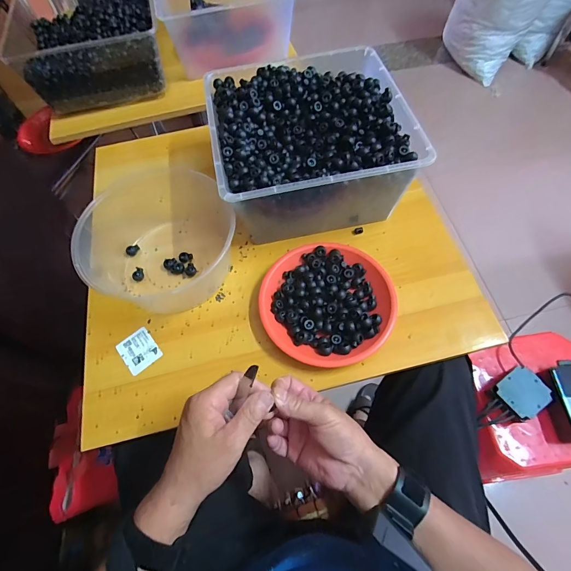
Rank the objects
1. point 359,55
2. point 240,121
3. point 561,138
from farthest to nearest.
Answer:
point 561,138
point 359,55
point 240,121

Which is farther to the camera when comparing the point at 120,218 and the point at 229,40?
the point at 229,40

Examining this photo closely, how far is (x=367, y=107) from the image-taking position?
1.735ft

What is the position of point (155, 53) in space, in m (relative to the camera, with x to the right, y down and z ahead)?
(-0.262, -0.467, 0.687)

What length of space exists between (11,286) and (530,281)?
1.366 meters

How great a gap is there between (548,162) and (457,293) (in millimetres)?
1156

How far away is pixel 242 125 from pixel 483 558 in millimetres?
592

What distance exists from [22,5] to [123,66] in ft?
0.993

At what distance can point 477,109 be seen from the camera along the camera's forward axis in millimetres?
1389

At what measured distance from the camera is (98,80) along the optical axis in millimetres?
696

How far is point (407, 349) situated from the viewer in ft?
1.604

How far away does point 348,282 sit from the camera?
0.515 meters

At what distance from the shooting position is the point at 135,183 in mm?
651

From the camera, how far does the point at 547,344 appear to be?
0.685 metres

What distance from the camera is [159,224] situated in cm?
60.4

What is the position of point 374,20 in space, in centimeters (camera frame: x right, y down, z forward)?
(53.6, -158.8, 204.1)

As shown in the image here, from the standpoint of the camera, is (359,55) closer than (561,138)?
Yes

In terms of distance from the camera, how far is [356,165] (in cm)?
48.2

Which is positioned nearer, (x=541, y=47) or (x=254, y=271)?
(x=254, y=271)

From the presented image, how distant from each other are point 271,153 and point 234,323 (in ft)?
0.867

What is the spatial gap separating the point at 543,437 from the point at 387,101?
0.648 meters

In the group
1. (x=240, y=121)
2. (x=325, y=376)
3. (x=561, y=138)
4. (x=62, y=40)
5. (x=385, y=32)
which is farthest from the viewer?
(x=385, y=32)

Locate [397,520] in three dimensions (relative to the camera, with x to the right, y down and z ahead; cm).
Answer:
(10.4, 21.7, 31.5)
